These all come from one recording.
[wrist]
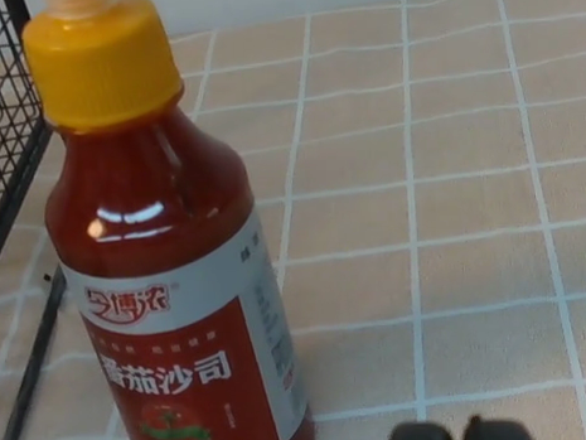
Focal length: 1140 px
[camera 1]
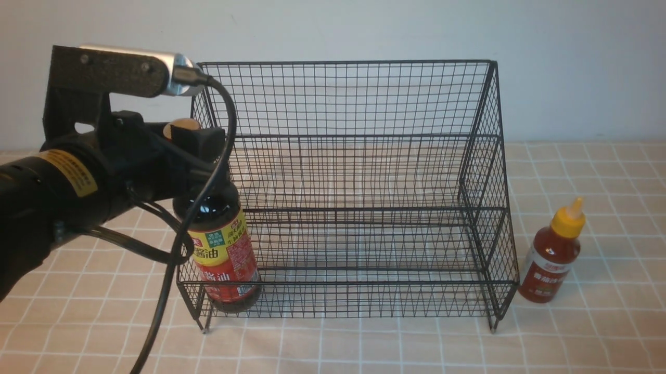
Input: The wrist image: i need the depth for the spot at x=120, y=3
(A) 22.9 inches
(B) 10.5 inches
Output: B
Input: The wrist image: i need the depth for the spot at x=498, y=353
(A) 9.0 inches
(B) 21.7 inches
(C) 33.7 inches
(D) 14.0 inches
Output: D
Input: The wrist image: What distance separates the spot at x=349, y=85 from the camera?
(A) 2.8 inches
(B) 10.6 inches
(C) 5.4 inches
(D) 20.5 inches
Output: D
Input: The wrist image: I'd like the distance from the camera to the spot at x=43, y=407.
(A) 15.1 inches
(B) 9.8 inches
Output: A
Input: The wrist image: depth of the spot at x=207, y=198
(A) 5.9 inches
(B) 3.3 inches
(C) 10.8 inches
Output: C
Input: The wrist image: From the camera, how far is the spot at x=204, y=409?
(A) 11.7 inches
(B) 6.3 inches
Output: A
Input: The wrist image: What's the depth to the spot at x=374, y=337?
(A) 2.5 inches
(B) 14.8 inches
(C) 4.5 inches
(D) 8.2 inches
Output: B
